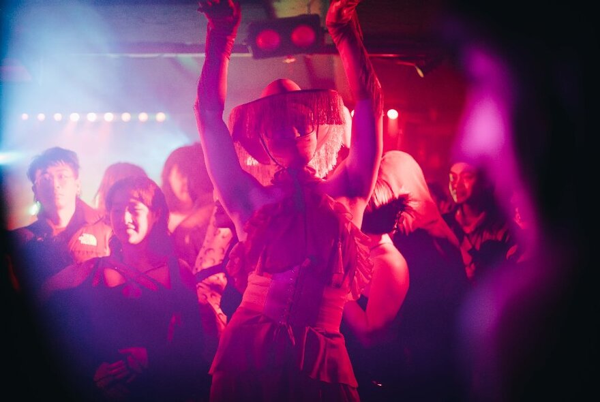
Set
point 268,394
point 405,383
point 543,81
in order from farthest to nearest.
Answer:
point 543,81, point 405,383, point 268,394

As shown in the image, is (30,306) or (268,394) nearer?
(268,394)

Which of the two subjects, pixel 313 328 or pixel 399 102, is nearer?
pixel 313 328

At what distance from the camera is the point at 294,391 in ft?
7.06

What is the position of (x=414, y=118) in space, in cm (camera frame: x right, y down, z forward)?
(88, -63, 313)

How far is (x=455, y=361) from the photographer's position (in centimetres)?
270

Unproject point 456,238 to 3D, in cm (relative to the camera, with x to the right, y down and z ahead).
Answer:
(112, 27, 292)

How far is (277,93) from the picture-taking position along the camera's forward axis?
2344 millimetres

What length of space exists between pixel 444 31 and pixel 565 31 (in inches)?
35.5

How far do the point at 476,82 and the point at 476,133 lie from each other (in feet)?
1.39

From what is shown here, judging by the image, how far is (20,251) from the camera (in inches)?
123

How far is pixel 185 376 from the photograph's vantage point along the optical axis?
8.80 feet

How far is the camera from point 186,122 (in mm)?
3277

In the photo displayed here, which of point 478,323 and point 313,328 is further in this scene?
point 478,323

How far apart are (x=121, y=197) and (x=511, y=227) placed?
283 cm

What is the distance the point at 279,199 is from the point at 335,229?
0.37 meters

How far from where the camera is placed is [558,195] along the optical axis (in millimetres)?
2986

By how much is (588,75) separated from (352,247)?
2415 mm

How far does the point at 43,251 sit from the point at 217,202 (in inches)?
59.5

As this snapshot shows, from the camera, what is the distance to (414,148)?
10.1 ft

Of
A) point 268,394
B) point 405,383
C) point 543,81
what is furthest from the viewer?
point 543,81

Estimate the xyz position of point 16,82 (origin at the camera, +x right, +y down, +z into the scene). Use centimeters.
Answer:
(-241, -101, 346)

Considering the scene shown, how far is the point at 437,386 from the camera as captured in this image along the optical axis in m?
2.66
